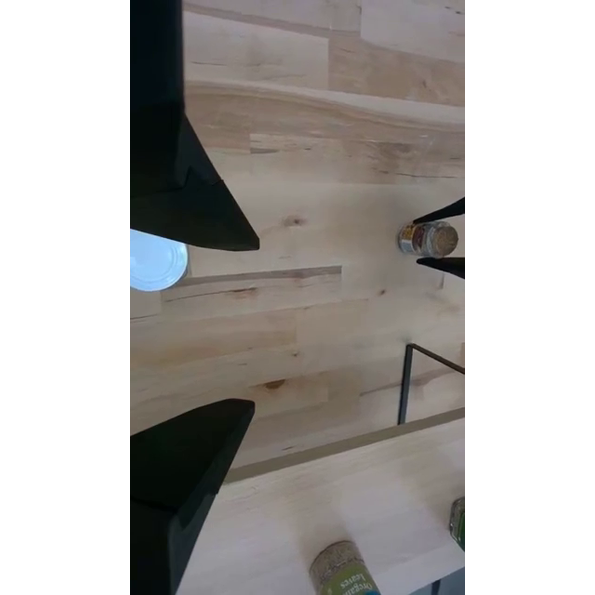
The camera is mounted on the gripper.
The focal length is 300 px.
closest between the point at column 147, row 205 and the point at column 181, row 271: the point at column 147, row 205
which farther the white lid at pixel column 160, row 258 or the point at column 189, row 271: the point at column 189, row 271
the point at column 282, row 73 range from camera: 282 millimeters
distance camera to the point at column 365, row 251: 358 millimeters
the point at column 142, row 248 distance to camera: 182 millimeters
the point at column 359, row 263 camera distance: 359 millimeters
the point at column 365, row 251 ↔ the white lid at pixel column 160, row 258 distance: 242 millimeters
